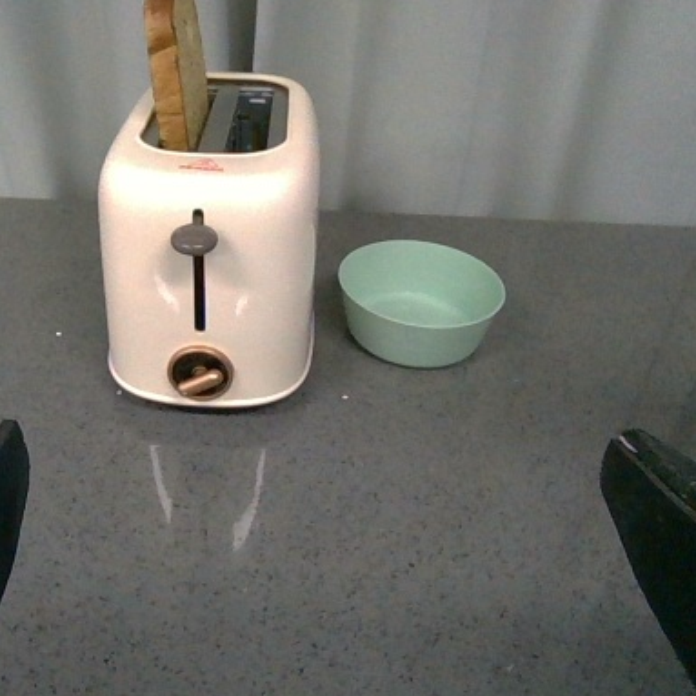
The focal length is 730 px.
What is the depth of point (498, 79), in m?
0.66
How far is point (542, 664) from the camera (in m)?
0.33
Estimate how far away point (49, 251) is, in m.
0.66
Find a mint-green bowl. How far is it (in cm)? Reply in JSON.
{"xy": [420, 302], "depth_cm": 57.7}
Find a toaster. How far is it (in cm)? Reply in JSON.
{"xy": [206, 226], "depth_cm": 37.9}
